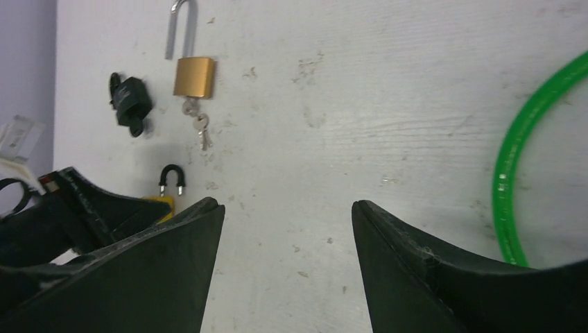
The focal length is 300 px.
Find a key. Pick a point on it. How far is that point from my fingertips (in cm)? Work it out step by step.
Where the fingertips would meet: pixel (285, 203), depth: about 14.9 cm
Key: pixel (201, 121), depth: about 35.8 cm
Forward = object depth - fingertip depth = 35.8 - 14.9 = 20.9 cm
Right of the fingertips: about -10.4 cm
Down from the fingertips: about -7.1 cm
Total distance = sqrt(forward^2 + right^2 + down^2) = sqrt(20.9^2 + (-10.4)^2 + (-7.1)^2) = 24.4 cm
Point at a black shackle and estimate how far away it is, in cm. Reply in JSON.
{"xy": [172, 166], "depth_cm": 38.5}
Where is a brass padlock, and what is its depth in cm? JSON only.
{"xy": [195, 73], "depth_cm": 34.7}
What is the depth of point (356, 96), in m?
0.256
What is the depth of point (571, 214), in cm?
18.0
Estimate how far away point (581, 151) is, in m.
0.178
